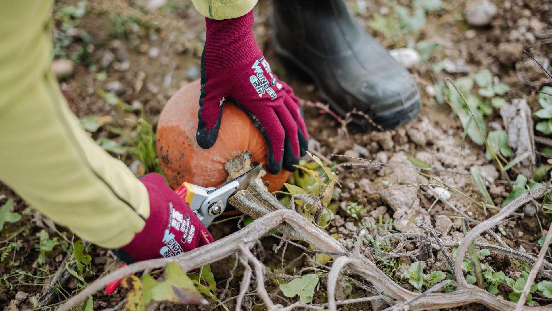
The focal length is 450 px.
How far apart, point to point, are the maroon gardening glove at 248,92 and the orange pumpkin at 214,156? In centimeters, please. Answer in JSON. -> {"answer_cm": 8.5}
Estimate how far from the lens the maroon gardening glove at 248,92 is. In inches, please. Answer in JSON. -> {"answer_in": 19.7}
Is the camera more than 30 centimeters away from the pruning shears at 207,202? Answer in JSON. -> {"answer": true}
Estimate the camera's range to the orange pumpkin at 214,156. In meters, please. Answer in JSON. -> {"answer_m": 0.518}
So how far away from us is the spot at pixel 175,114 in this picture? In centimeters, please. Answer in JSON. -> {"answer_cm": 53.4}
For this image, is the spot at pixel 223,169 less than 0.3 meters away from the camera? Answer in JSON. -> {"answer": false}
